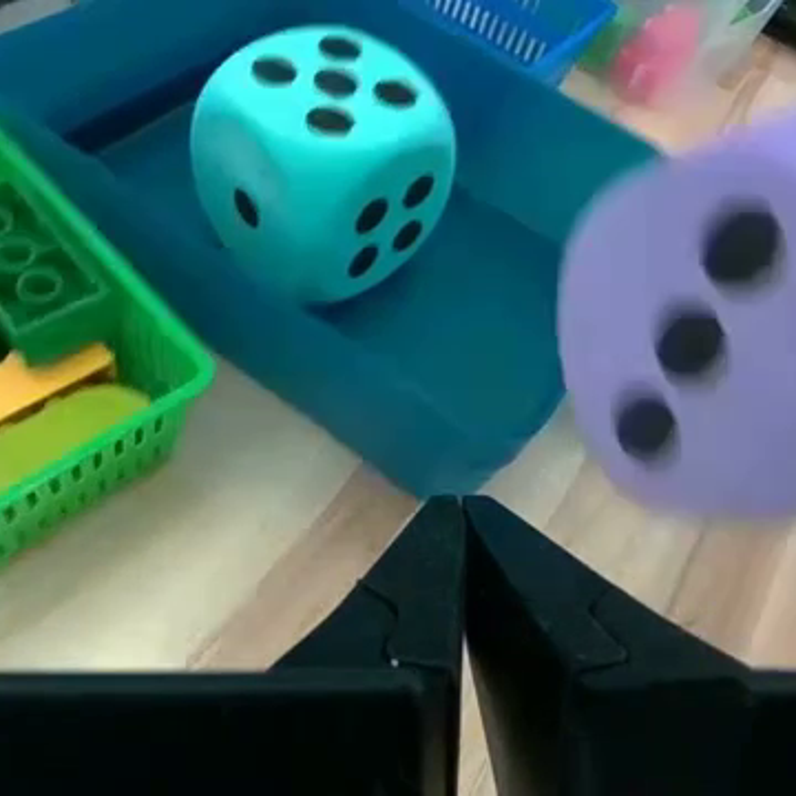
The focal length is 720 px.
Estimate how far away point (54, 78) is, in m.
0.299
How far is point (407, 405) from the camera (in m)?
0.227
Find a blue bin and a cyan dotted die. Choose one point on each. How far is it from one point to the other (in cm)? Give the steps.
Blue bin: pixel (454, 352), depth ≈ 31.9 cm
Cyan dotted die: pixel (321, 122), depth ≈ 25.5 cm
Gap across the image ≈ 9.3 cm
Depth gap = 31.9 − 25.5 = 6.4 cm
Distance = √(gap across the image² + depth gap²) = √(9.3² + 6.4²) = 11.3 cm
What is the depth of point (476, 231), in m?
0.366
